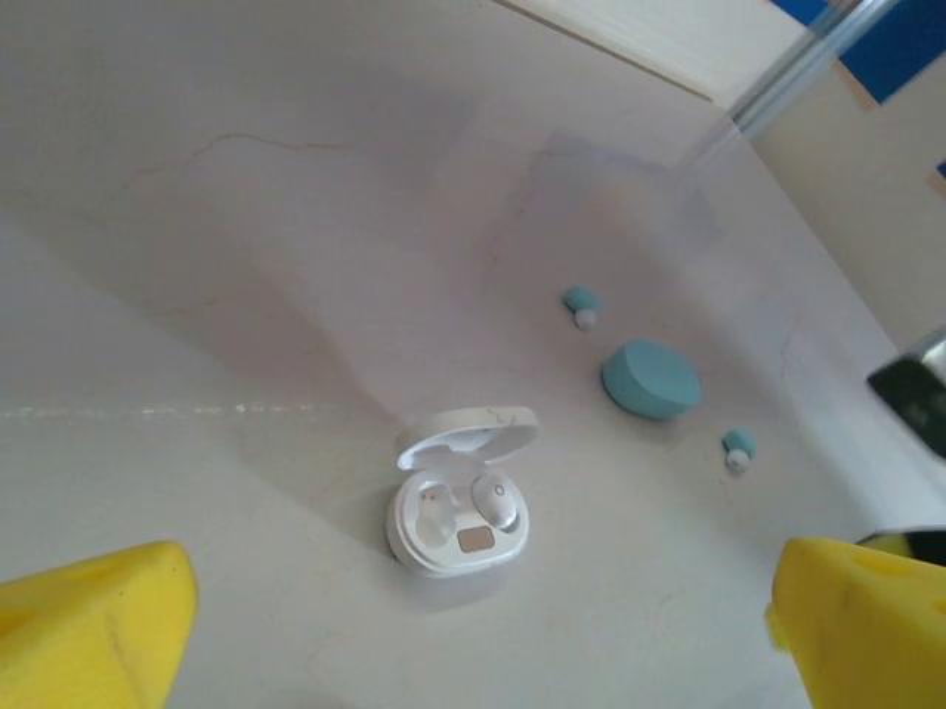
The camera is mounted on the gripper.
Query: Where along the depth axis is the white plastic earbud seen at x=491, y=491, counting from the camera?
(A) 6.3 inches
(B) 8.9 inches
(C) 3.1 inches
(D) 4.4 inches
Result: B
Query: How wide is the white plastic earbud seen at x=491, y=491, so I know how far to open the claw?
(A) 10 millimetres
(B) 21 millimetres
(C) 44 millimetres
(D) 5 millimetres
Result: B
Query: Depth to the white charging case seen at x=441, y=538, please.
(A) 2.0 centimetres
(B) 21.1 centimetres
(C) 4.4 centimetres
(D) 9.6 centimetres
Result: B
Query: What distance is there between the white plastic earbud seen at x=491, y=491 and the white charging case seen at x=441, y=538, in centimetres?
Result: 2.8 centimetres
